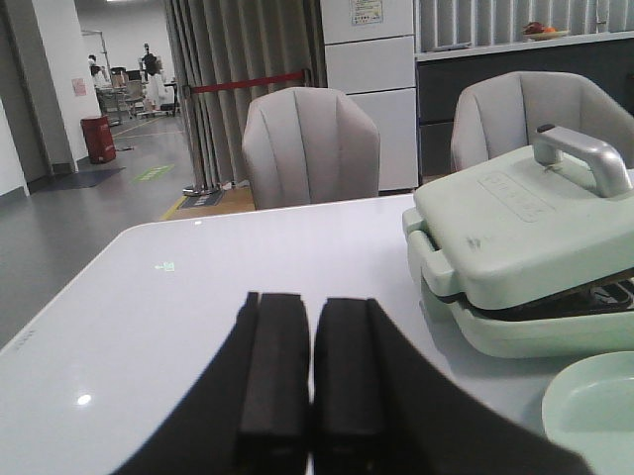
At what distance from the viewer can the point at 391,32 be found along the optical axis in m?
3.114

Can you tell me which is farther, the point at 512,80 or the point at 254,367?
the point at 512,80

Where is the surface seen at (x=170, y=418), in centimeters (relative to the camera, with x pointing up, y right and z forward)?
(-2.9, -2.1, 7.0)

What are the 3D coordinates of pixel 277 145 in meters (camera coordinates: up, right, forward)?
(0.246, -0.141, 1.713)

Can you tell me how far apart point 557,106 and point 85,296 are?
125.3 centimetres

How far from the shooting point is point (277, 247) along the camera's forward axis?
734mm

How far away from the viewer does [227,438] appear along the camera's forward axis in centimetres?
6.5

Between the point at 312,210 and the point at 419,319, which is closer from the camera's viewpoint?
the point at 419,319

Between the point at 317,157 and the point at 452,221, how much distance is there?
132.6 centimetres

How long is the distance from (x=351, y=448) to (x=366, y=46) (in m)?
3.295

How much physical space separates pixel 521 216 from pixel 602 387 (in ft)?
0.475

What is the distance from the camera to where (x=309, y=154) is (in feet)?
5.805

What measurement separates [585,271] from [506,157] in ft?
0.756

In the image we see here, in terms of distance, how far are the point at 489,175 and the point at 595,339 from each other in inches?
8.32

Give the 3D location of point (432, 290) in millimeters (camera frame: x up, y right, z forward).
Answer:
(-65, 99, 422)

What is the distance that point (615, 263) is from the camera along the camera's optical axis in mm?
358

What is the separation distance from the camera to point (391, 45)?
3138 mm

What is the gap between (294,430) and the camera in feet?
0.240

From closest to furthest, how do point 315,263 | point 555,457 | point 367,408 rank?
point 555,457 < point 367,408 < point 315,263

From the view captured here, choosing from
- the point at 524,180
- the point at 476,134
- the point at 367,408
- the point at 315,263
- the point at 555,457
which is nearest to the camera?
the point at 555,457

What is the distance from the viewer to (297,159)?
1.755m

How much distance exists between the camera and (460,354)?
1.428 ft

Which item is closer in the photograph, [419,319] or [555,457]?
[555,457]
